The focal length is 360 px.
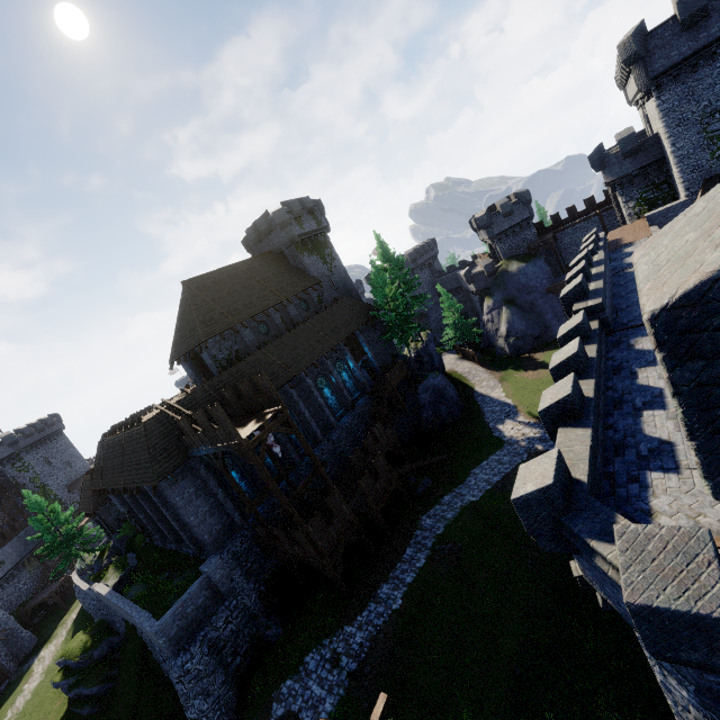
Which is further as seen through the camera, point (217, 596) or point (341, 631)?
point (217, 596)

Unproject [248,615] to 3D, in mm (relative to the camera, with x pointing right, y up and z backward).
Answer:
(-6578, -15041, -21156)

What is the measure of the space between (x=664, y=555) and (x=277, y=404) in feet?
56.8

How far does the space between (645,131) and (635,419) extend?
43.8 metres

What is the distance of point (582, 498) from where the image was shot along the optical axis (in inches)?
350

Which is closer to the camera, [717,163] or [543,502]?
[543,502]

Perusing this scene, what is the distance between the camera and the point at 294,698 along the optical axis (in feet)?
55.4

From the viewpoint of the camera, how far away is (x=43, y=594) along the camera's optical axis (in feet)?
148

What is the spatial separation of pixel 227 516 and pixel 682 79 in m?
44.1

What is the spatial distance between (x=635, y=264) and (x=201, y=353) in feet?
100

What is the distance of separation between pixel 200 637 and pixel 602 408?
22733 millimetres

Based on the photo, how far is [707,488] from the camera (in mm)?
2051

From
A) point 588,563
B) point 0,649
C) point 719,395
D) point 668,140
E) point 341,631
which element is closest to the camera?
point 719,395

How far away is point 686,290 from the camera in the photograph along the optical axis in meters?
1.69

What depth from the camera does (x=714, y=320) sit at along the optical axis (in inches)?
65.8

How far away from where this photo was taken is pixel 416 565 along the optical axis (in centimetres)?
2088

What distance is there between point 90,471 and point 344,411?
29726mm

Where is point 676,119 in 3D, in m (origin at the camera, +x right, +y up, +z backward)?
(23.74, 18.00, -26.98)

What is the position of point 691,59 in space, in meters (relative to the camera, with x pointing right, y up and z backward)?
(23.11, 20.99, -25.11)

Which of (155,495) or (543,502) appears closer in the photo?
(543,502)

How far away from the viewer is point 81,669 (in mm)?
27969

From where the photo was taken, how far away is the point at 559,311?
145ft

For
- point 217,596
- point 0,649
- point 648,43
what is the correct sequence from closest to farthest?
point 217,596 < point 648,43 < point 0,649
